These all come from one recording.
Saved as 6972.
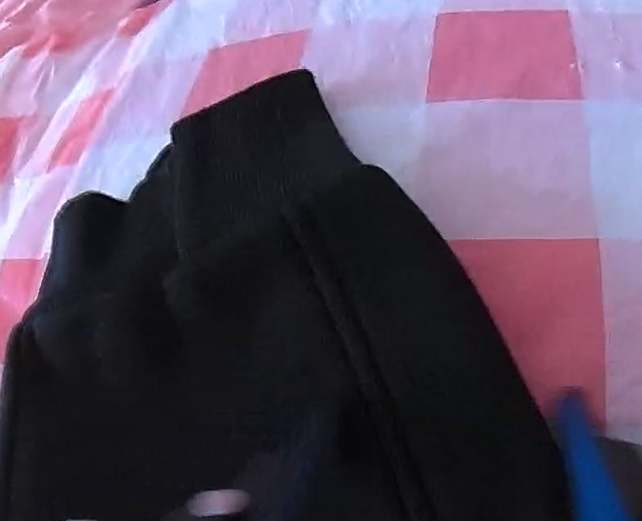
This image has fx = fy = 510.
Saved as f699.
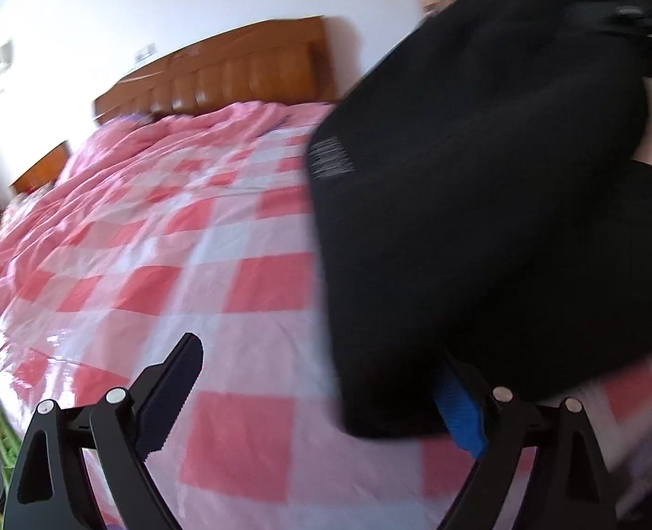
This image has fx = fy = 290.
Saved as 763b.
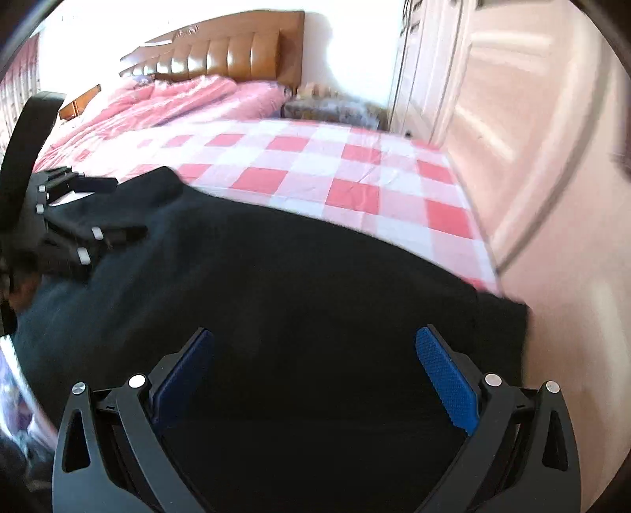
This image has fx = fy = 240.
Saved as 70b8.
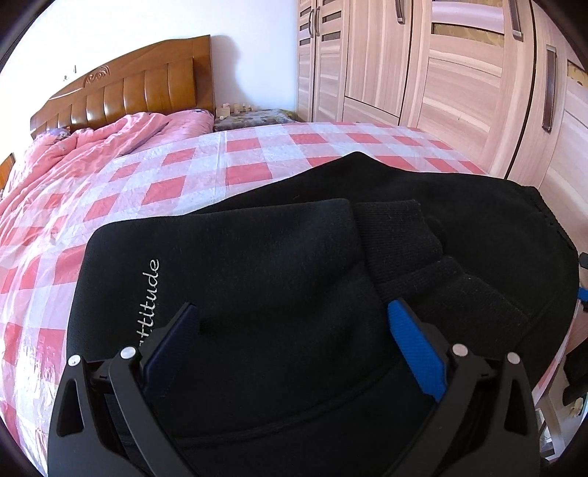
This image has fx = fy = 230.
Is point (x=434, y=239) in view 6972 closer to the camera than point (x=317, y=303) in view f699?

yes

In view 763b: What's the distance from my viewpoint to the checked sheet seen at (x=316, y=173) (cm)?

30.6 centimetres

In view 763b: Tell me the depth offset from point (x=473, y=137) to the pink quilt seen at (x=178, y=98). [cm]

56.1 centimetres

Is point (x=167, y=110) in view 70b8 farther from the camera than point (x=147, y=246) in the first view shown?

yes

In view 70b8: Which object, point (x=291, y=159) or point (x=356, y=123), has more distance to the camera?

point (x=356, y=123)

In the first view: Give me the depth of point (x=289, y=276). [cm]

13.8 centimetres

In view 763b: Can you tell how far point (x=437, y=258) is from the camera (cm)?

22.9 centimetres

